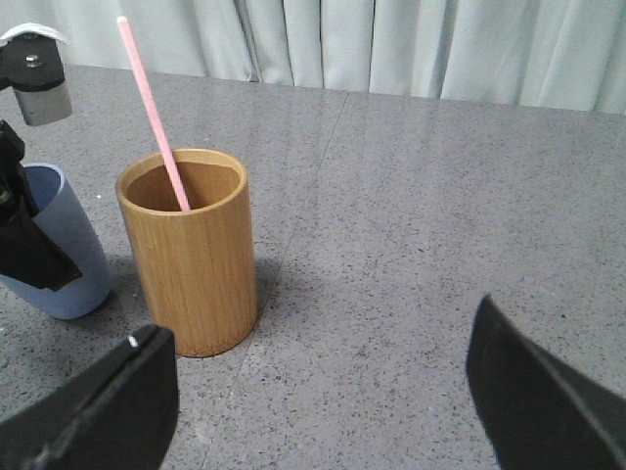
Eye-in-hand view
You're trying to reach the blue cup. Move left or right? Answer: left
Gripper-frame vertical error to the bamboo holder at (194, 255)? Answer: down by 0.052 m
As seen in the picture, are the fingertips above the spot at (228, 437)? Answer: yes
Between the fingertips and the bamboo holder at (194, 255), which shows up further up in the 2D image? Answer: the bamboo holder at (194, 255)
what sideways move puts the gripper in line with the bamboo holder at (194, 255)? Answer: left by 0.076 m
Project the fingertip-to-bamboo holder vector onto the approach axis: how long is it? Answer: 0.174 m
